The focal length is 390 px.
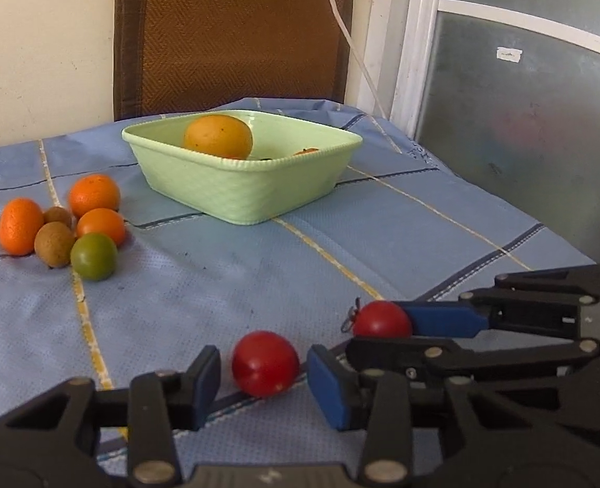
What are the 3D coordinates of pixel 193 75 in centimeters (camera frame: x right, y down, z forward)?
(-13.8, -22.6, 47.3)

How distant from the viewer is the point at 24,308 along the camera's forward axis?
0.578 feet

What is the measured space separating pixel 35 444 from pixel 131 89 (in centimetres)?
47.4

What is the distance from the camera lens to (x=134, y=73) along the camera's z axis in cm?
42.5

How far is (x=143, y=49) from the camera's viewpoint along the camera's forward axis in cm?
41.5

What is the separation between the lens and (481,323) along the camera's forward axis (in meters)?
0.17

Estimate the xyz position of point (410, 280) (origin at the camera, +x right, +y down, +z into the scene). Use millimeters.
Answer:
(75, 24, 256)

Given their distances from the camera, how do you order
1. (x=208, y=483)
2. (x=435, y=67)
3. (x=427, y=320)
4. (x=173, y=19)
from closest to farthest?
1. (x=208, y=483)
2. (x=427, y=320)
3. (x=173, y=19)
4. (x=435, y=67)

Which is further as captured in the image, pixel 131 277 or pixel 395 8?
pixel 395 8

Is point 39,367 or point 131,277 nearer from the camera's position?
point 39,367

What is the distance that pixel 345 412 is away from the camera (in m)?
0.10

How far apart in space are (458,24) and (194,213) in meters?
0.51

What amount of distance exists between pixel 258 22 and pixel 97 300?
0.46 m

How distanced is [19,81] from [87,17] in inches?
4.44

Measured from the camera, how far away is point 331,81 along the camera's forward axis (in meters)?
0.62

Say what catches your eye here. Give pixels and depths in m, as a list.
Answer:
- pale green basket (244, 180): 0.257 m
- large orange fruit (218, 135): 0.330 m

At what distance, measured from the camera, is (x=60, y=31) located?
0.35m

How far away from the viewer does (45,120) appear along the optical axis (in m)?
0.40
